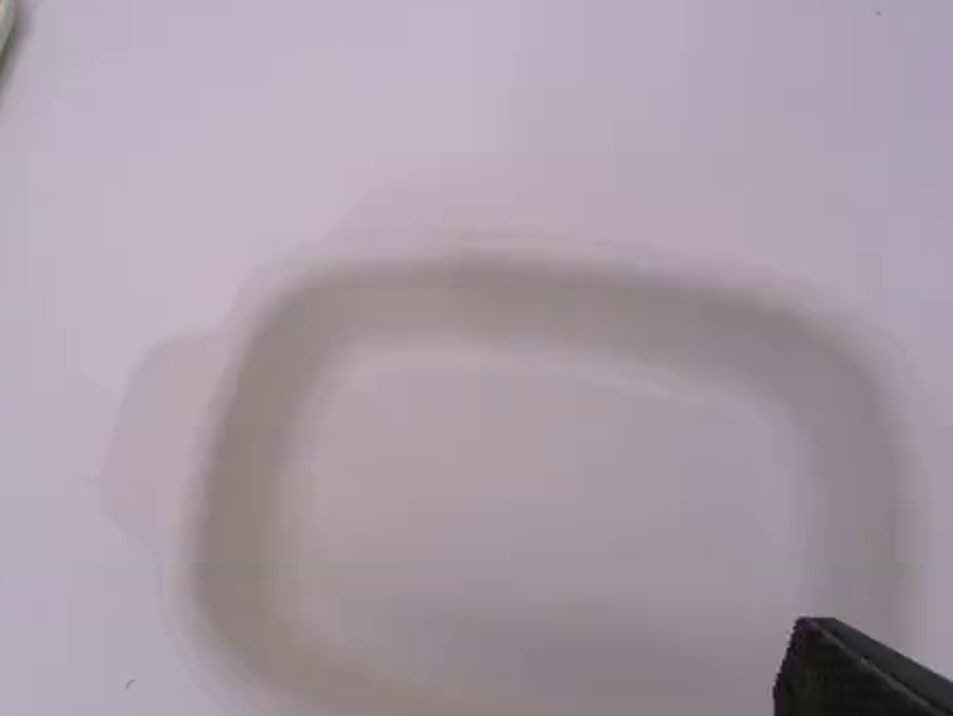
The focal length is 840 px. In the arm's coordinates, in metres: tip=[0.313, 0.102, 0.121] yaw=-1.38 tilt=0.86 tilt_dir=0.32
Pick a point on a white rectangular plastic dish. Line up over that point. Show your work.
White rectangular plastic dish: pixel (528, 496)
Spot straight below the gripper: (462, 699)
Offset right in the image ≈ 0.022 m
Offset up in the image ≈ 0.057 m
Image right, in the arm's axes = (cos(yaw), sin(yaw)) = (cos(-1.38), sin(-1.38)) = (0.190, -0.982)
Image up, in the arm's axes = (-sin(yaw), cos(yaw)) = (0.982, 0.190)
Move = offset right × image right + offset up × image up = 0.022 × (0.190, -0.982) + 0.057 × (0.982, 0.190) = (0.060, -0.011) m
Target = tip + move = (0.313, 0.102) + (0.060, -0.011) = (0.373, 0.091) m
Length of the move = √(0.060² + (-0.011)²) = 0.061 m
Lined up already (within 0.02 m)? 0.061 ≥ 0.02, so no
